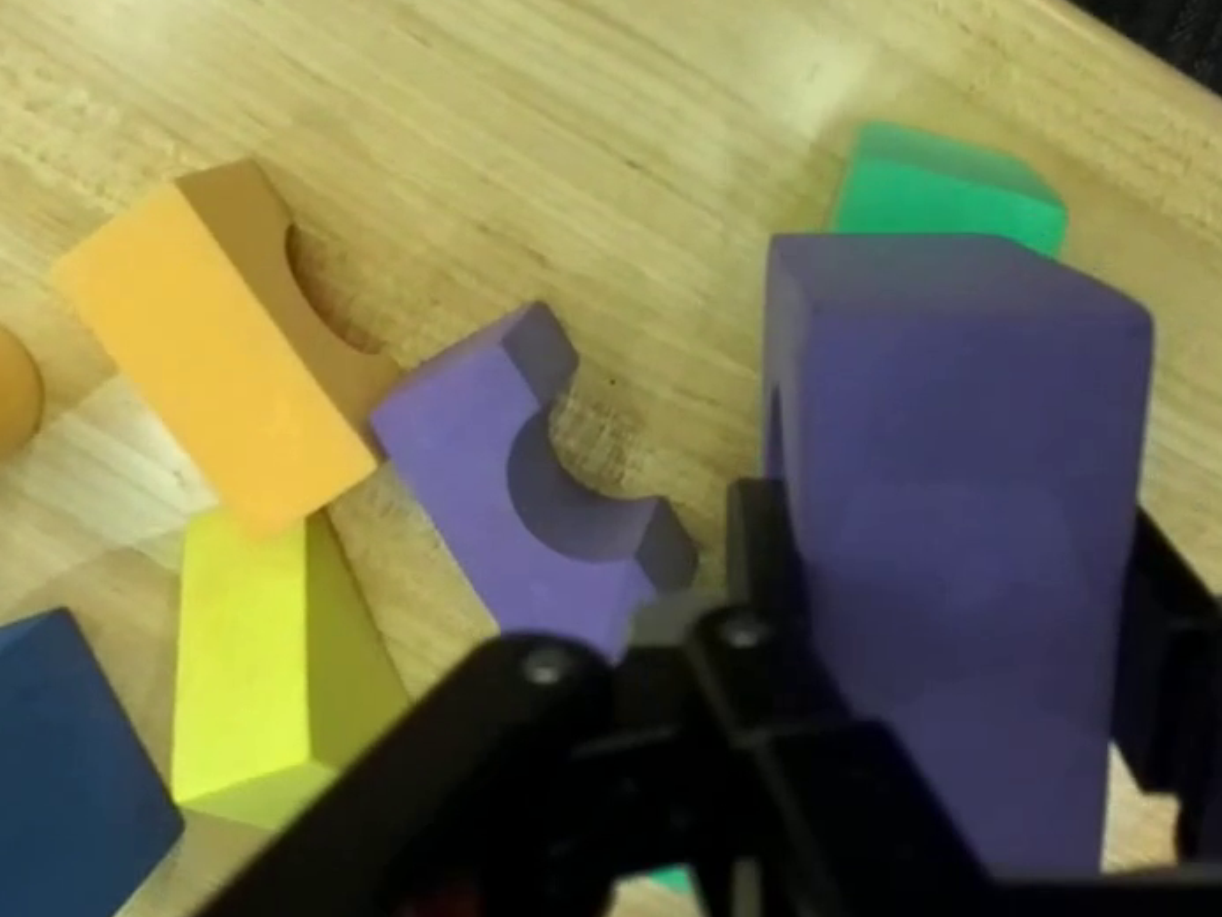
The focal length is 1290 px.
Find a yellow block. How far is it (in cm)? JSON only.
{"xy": [263, 392], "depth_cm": 28.2}
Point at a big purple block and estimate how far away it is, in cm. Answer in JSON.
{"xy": [568, 554], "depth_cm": 28.5}
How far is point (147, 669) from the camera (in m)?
0.357
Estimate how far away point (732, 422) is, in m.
0.310
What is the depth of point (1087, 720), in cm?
14.8
